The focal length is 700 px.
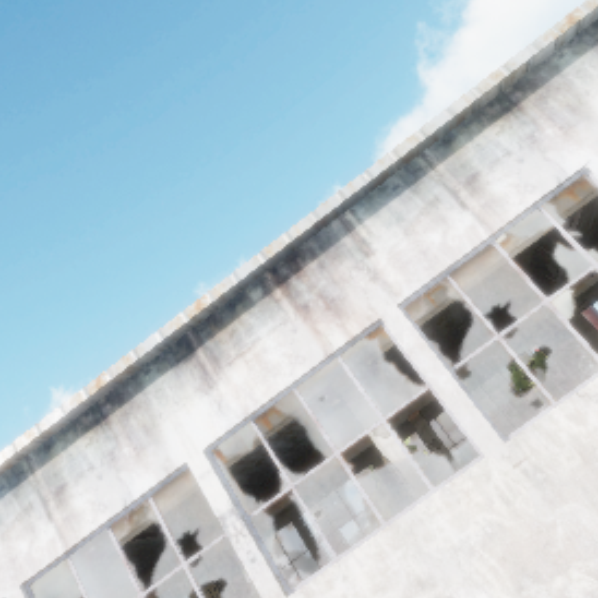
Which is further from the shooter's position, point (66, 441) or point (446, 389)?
point (66, 441)

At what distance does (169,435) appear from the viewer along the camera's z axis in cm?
1222

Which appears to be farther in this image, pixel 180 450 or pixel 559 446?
pixel 180 450

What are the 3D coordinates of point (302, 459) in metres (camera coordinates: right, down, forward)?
(0.00, 6.65, 30.04)

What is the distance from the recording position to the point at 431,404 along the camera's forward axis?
2915 centimetres

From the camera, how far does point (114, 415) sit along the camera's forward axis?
41.3 ft

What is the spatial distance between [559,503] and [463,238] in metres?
4.16

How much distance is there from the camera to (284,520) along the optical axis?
29713 mm

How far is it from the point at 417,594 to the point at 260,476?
1894 centimetres

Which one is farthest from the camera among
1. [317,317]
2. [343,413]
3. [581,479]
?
[343,413]

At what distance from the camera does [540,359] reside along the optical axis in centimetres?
3287

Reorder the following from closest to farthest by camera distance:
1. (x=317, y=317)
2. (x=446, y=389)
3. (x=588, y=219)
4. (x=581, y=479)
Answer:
(x=581, y=479) < (x=446, y=389) < (x=317, y=317) < (x=588, y=219)

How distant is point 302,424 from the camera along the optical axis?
84.4 feet

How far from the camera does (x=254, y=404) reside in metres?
11.9

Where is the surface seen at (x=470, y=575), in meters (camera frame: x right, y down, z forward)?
(2.41, 3.93, 10.57)

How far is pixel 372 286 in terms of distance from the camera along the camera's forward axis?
11.8 metres

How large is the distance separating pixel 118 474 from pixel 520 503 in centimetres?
659

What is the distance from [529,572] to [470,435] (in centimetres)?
198

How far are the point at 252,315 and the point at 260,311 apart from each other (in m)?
0.18

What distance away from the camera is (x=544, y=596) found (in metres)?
10.3

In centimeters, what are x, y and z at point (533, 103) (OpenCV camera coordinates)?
(388, -330, 1176)

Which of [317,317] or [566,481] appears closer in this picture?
[566,481]

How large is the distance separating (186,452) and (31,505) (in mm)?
3153
